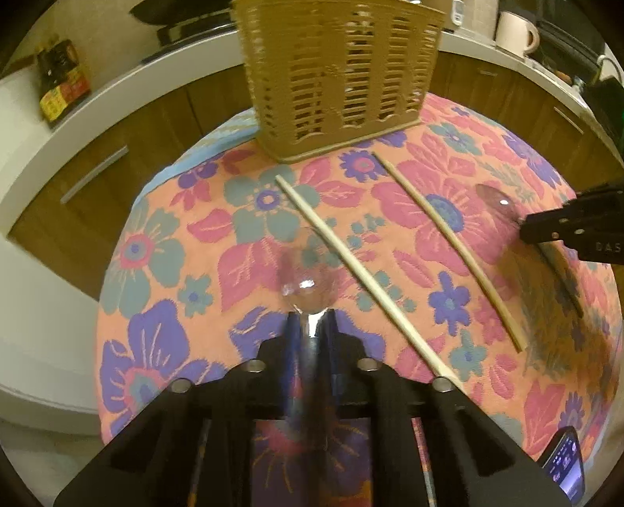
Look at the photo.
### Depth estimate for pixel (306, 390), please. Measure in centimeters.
Approx. 11.0 cm.

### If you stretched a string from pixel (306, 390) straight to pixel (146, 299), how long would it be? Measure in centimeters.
Approx. 12.2 cm.

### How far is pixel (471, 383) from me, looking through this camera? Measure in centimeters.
Approx. 10.3 cm.

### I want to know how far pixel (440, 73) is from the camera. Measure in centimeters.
Approx. 40.2 cm.

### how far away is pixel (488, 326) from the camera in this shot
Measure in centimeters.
Approx. 12.0 cm.

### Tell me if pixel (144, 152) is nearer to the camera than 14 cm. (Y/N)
N.

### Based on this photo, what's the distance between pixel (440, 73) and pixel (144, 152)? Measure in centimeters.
Approx. 63.6 cm.

